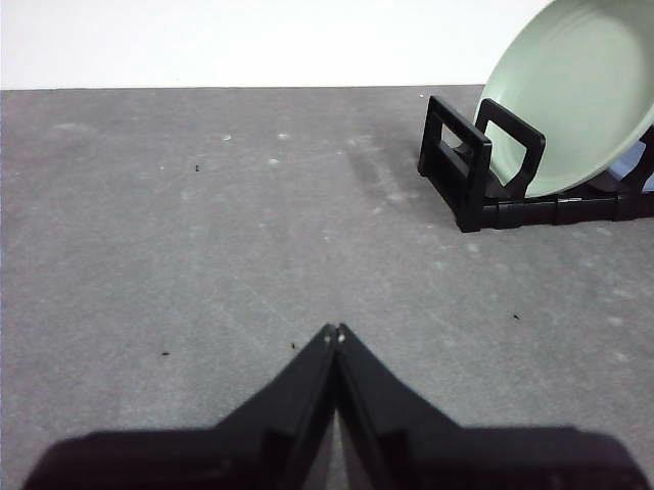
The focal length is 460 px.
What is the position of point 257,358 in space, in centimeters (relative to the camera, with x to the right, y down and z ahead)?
(-4.4, 6.4, 26.4)

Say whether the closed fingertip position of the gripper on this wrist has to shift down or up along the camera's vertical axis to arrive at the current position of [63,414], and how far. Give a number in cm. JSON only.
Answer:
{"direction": "down", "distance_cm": 5.7}

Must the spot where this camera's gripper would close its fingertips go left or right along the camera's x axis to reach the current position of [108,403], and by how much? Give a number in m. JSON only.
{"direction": "left", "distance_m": 0.114}

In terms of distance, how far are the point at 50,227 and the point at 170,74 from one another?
14.57 inches

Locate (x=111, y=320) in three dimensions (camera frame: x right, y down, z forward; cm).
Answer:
(-13.5, 4.5, 28.3)

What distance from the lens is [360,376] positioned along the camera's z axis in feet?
0.321

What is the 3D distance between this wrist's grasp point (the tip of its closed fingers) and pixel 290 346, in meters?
0.145

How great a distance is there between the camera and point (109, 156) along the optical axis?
47.0 cm

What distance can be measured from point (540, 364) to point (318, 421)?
0.212m

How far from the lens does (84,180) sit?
42.6 centimetres

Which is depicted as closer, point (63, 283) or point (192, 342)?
point (192, 342)

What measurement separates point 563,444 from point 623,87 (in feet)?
1.273

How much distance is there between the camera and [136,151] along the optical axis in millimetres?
482

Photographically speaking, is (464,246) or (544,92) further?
(544,92)

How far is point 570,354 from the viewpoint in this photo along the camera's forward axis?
0.905 feet

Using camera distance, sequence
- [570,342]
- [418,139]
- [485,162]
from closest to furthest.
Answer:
[570,342] → [485,162] → [418,139]

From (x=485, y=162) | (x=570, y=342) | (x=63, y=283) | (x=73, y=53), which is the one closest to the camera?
(x=570, y=342)

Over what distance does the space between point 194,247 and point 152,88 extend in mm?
403

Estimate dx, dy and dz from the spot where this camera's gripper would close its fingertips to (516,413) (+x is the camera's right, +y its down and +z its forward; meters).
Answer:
(0.094, 0.060, 0.108)

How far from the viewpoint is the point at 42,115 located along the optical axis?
1.808 ft

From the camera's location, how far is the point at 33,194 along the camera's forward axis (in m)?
0.401

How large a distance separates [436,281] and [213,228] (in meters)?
0.179

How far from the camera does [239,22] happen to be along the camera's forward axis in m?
0.633

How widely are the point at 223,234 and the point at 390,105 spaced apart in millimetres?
368

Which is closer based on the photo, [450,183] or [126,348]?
[126,348]

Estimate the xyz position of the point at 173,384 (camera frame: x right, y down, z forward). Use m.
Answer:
(-0.086, 0.074, 0.247)

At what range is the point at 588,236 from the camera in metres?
0.385
